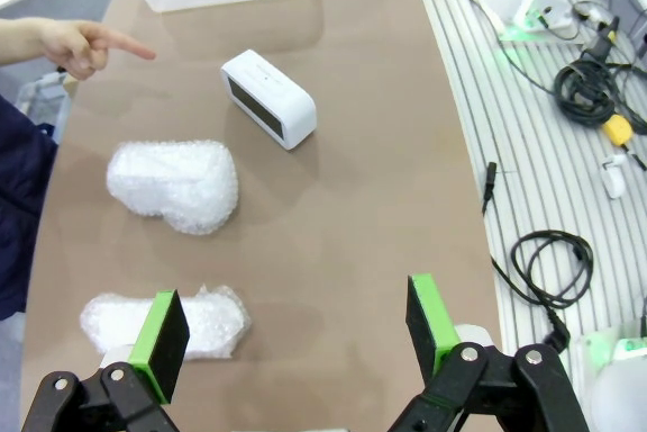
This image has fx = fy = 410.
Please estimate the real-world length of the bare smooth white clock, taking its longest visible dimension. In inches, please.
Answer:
5.5
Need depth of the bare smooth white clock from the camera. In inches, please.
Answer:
18.7
